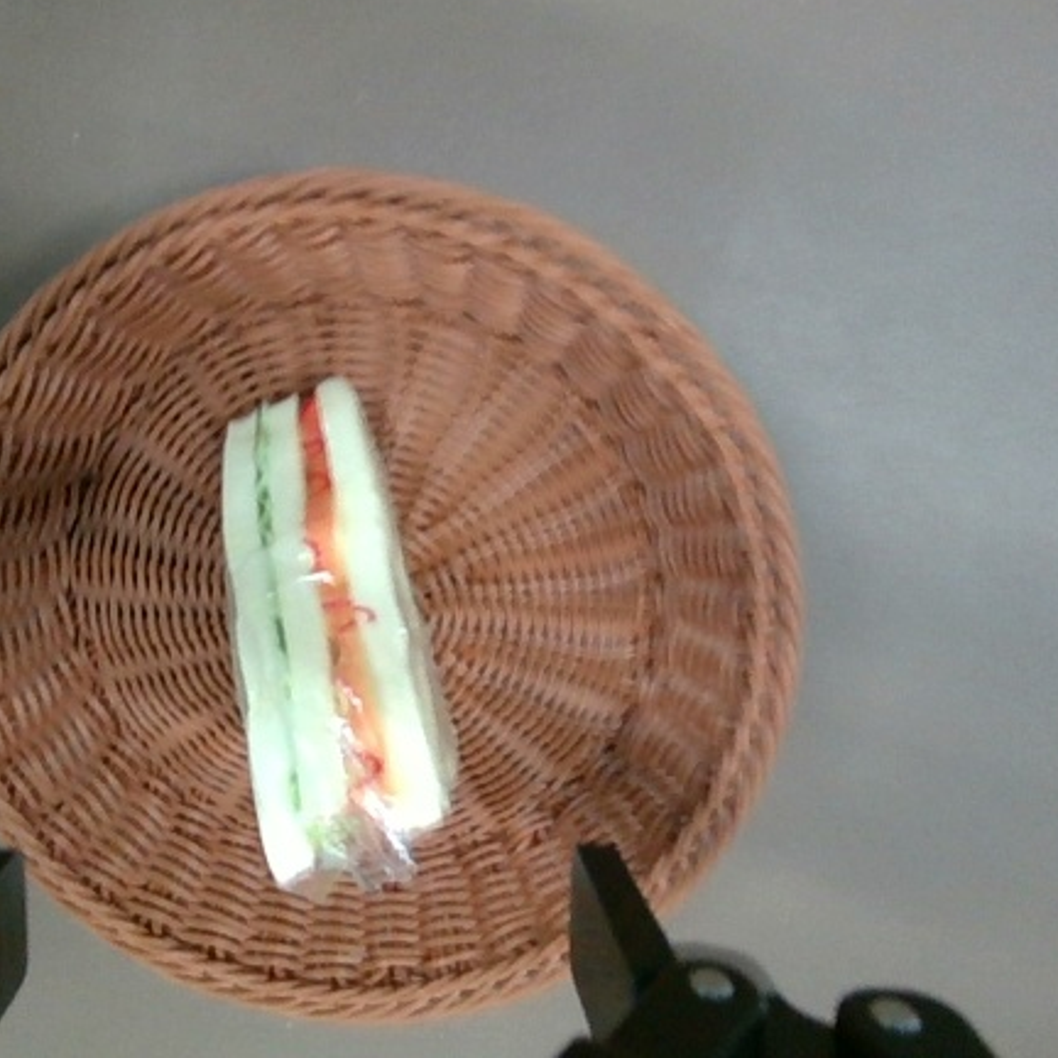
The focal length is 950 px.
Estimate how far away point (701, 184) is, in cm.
33.5
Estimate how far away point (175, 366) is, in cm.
34.0
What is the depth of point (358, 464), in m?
0.30
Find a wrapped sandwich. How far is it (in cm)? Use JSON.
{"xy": [331, 645], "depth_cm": 27.0}
